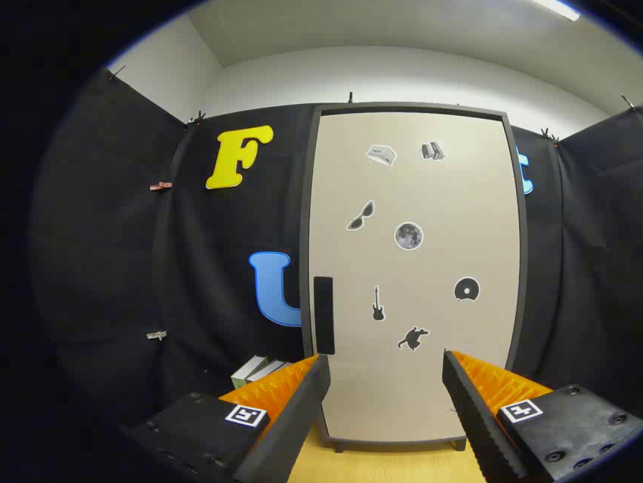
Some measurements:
Need the closer of the surface at (222, 297) and the cabinet door @ (417, 273) to the camera. Answer in a sentence. Answer: Comparing how far the surface at (222, 297) and the cabinet door @ (417, 273) are from the camera, the nearer is the cabinet door @ (417, 273).
How far from the camera would you say the surface at (434, 207) is? Give it in centimeters. Answer in a sentence. Answer: The distance between the lens and the surface at (434, 207) is 35.5 centimeters.
Need depth of the surface at (531, 247) from the camera. Give it in centimeters. Answer in a sentence. Answer: The image puts the surface at (531, 247) at a depth of 78.3 centimeters.
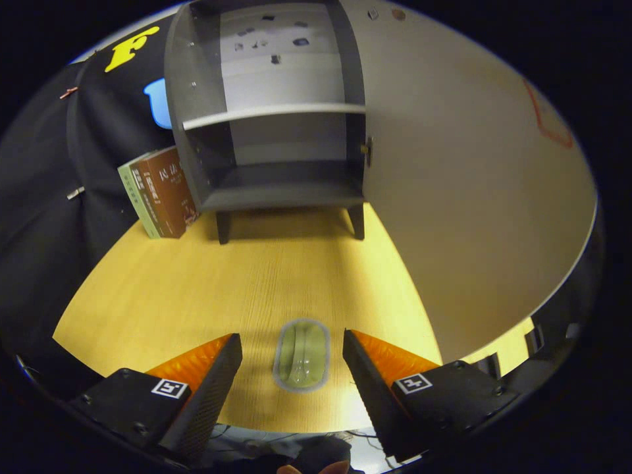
Need the closer of the open cabinet @ (273, 118) and the surface at (348, 97) to the camera. Answer in a sentence. Answer: Comparing how far the open cabinet @ (273, 118) and the surface at (348, 97) are from the camera, the nearer is the surface at (348, 97).
How far from the camera would you say the surface at (436, 189) is? Give it in centimeters. Answer in a sentence. Answer: The distance between the lens and the surface at (436, 189) is 19.0 centimeters.
Need depth of the surface at (345, 380) from the camera. Give it in centimeters. Answer in a sentence. Answer: The image puts the surface at (345, 380) at a depth of 25.3 centimeters.
